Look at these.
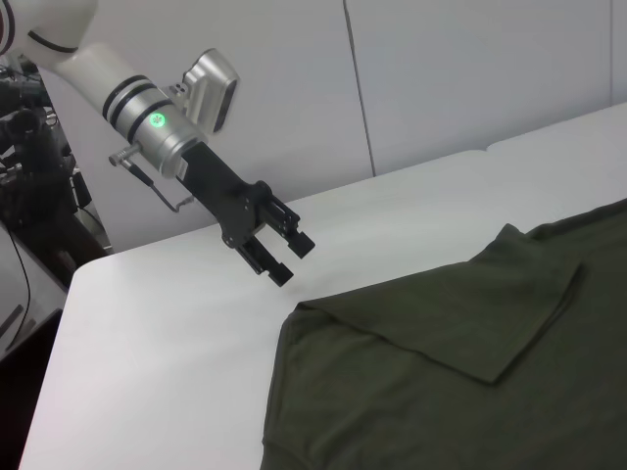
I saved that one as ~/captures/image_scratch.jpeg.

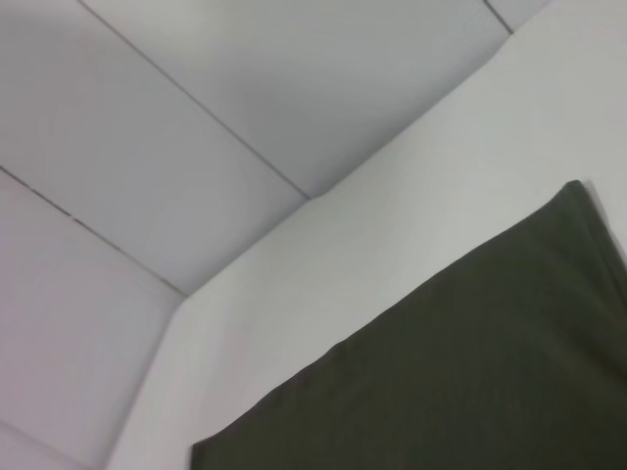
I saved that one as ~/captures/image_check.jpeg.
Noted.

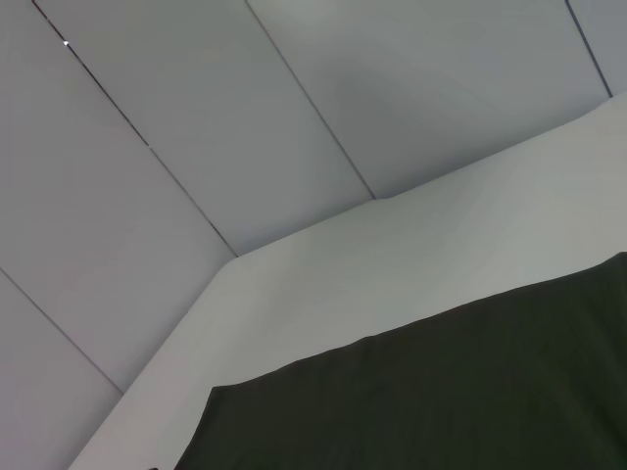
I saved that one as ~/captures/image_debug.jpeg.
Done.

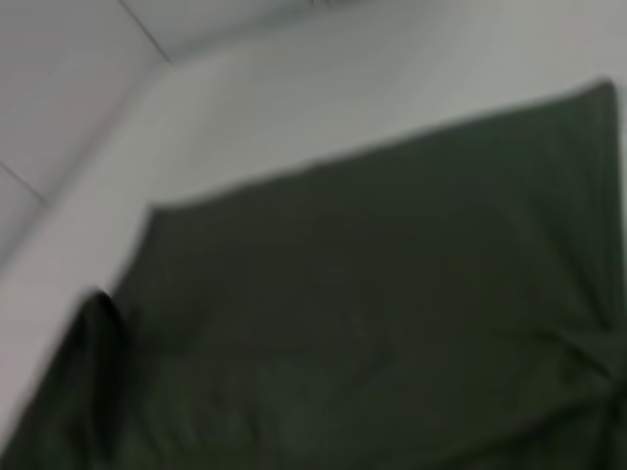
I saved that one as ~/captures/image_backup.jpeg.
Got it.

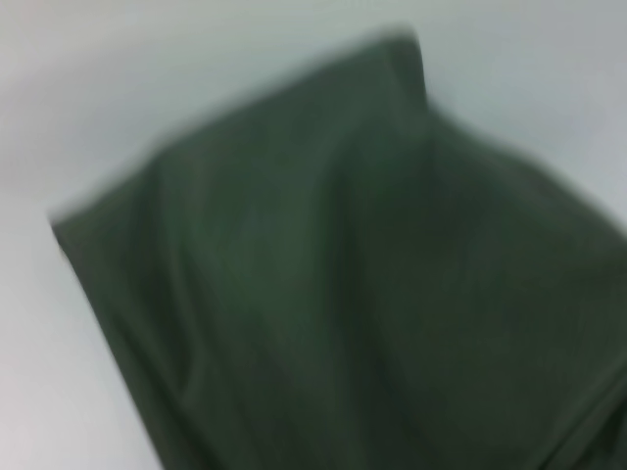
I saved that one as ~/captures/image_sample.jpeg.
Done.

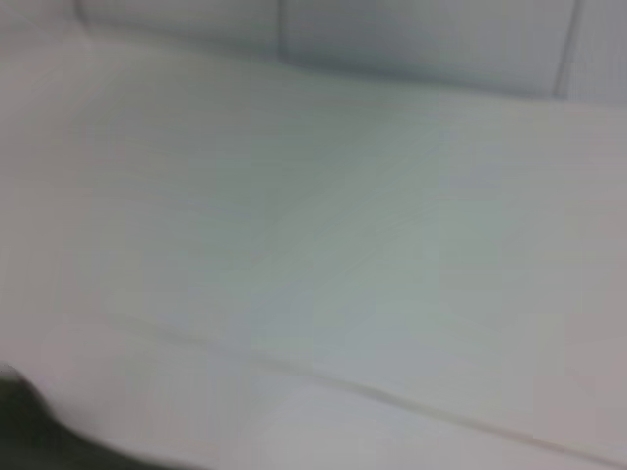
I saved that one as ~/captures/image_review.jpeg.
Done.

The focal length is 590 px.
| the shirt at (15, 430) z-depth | 31 cm |
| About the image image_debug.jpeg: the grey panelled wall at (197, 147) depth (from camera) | 112 cm |
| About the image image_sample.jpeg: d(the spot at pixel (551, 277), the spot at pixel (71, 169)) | 28 cm |
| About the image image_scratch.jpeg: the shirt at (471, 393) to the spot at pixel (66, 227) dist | 151 cm |
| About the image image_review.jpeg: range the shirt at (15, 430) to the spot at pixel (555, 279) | 36 cm |
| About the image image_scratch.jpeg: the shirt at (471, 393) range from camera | 44 cm |
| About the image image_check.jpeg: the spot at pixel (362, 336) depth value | 60 cm |
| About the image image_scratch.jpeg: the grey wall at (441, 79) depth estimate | 87 cm |
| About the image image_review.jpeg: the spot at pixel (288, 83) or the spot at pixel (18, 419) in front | The spot at pixel (18, 419) |
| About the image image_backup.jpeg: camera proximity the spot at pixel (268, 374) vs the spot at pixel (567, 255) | The spot at pixel (567, 255) |
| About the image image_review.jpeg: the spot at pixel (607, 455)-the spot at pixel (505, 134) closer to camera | The spot at pixel (607, 455) |
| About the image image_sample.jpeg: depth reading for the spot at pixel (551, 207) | 32 cm |
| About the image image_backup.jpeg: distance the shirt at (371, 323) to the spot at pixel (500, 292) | 9 cm |
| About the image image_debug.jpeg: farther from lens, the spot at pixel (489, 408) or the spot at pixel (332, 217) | The spot at pixel (332, 217) |
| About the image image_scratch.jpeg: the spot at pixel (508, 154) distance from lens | 85 cm |
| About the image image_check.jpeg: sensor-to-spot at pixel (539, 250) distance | 48 cm |
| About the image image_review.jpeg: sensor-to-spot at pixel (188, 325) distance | 39 cm |
